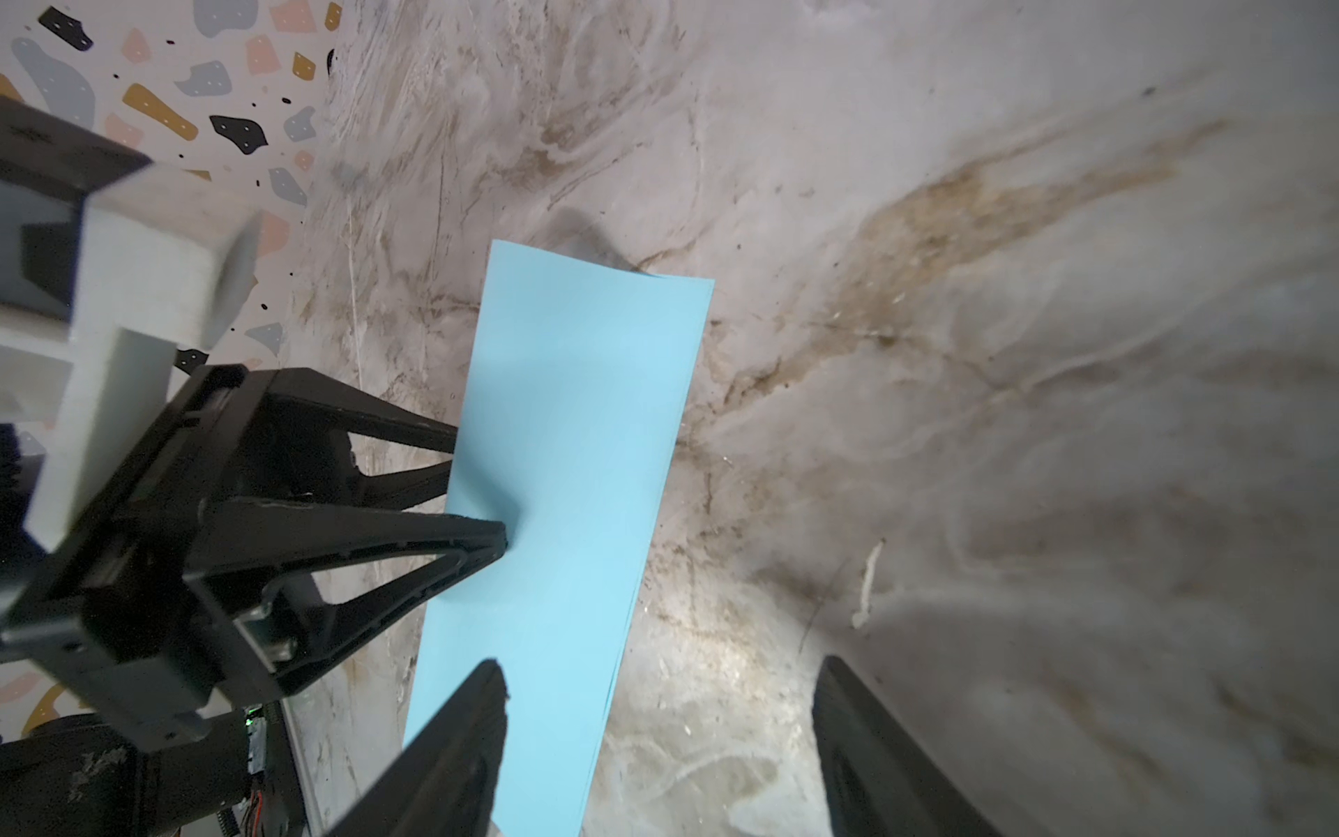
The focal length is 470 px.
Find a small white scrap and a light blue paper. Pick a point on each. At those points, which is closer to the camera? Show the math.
Small white scrap: at (867, 585), depth ≈ 10.3 cm
Light blue paper: at (588, 338), depth ≈ 16.0 cm
Comparison: 10.3 < 16.0
Closer: small white scrap
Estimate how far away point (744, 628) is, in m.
0.121
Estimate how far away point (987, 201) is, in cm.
9.5
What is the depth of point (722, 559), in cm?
12.7
